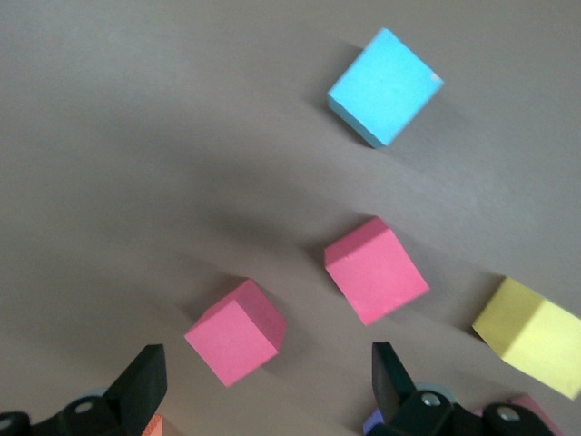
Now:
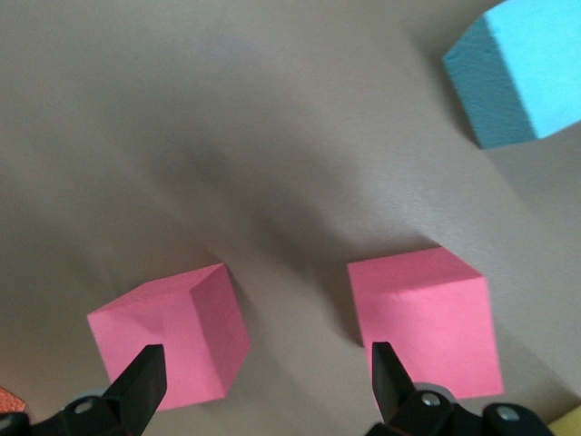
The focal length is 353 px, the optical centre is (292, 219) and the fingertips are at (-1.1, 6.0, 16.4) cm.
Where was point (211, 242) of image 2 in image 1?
[236, 268]
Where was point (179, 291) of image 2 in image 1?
[230, 303]
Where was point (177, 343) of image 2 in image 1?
[241, 333]
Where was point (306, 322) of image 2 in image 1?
[313, 295]
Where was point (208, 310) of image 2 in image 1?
[251, 308]
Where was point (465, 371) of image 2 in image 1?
[403, 285]
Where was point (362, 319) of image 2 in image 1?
[336, 279]
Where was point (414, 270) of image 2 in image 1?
[359, 238]
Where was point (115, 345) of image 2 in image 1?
[207, 347]
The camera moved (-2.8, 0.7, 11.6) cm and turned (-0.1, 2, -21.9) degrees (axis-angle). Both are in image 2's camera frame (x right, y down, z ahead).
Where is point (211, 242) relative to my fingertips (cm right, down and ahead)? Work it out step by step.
Match in image 1: (236, 268)
Lens distortion: small
Corrected for the turn = (236, 268) rotated by (0.1, -2, 21.9) degrees = (209, 241)
Shift in x = 209 - 211 = -2 px, too small to triangulate
Depth by eye ≈ 22.8 cm
Right of the camera = (x - centre x) * depth / focal length = (211 - 292) * 22.8 / 353 = -5.2 cm
Down from the camera = (y - centre y) * depth / focal length = (242 - 219) * 22.8 / 353 = 1.5 cm
Offset = (right, down, depth) - fingertips = (-5.2, 1.5, 22.8) - (-1.1, 6.0, 16.4) = (-4.1, -4.5, 6.4) cm
If I closed now, would that point be between the fingertips? no
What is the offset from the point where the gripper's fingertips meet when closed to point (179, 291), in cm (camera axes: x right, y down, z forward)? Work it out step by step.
Match in image 1: (230, 303)
Lens distortion: small
Corrected for the turn = (230, 303) rotated by (0.1, -2, 21.9) degrees = (190, 271)
Shift in y = 271 - 291 = -20 px
Pixels from centre = 271 - 219 = 52 px
Depth = (focal length * move down - pixels from centre * move ahead) / shift = (353 * 0.7 - 52 * 11.6) / (-20) = (247.1 - 603.2) / (-20) = -356.1 / (-20) = 17.8 cm
Right of the camera = (x - centre x) * depth / focal length = (179 - 292) * 17.8 / 353 = -5.7 cm
Down from the camera = (y - centre y) * depth / focal length = (291 - 219) * 17.8 / 353 = 3.6 cm
Offset = (right, down, depth) - fingertips = (-5.7, 3.6, 17.8) - (-1.1, 6.0, 16.4) = (-4.6, -2.4, 1.4) cm
If I closed now, would that point be between the fingertips? no
